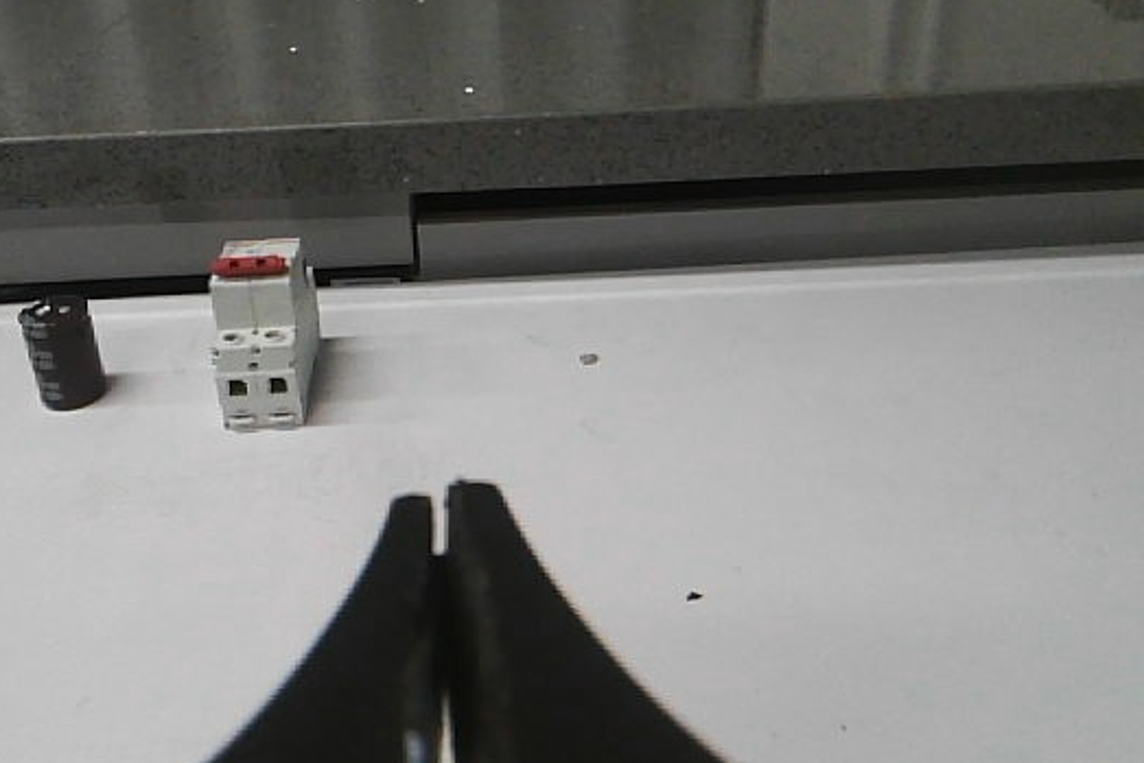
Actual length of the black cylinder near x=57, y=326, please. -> About 5.1cm
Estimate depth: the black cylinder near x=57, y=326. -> About 48.0cm
